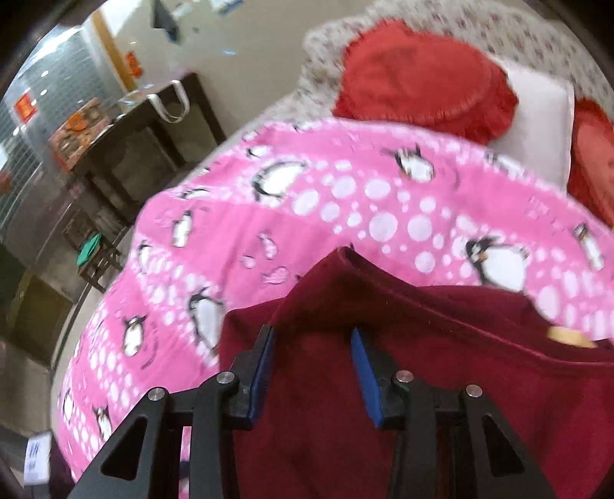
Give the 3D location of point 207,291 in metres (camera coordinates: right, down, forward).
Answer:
(-0.082, 0.017, 0.179)

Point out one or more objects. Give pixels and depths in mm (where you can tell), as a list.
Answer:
- white pillow [537,123]
- dark red garment [441,384]
- dark wooden side table [165,142]: 1614 mm
- pink blanket [307,215]: 167 mm

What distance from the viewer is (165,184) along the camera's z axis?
73.32 inches

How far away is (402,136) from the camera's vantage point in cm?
19.6

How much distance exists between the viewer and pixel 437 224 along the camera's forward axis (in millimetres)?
140

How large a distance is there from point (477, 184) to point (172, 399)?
0.241 m

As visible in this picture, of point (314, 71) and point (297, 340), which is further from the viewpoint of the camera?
point (314, 71)

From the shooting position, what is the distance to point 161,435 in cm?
4.7

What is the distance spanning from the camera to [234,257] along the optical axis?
0.176 m

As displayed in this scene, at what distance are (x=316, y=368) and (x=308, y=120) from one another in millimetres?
545

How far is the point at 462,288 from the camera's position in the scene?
10.5 cm

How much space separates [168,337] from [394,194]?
23.1 cm

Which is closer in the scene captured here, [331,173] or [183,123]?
[331,173]

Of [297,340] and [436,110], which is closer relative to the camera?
[297,340]

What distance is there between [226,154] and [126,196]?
1.062 m

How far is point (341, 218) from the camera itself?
158 mm

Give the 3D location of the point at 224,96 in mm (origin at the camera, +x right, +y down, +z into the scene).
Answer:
(-515, -1068, 1089)

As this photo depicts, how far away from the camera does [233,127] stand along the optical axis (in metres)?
1.317
